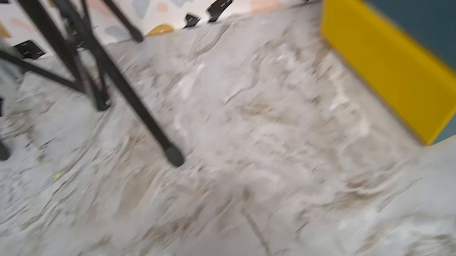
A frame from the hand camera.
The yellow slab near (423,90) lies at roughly 25 cm from the camera.
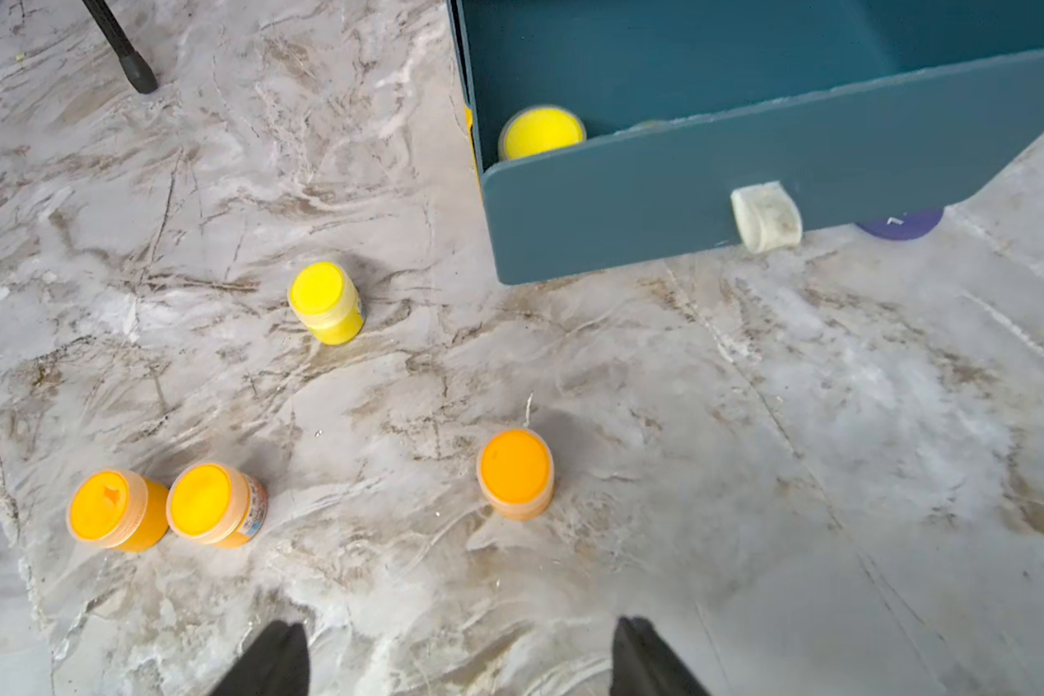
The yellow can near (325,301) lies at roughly 29 cm from the camera.
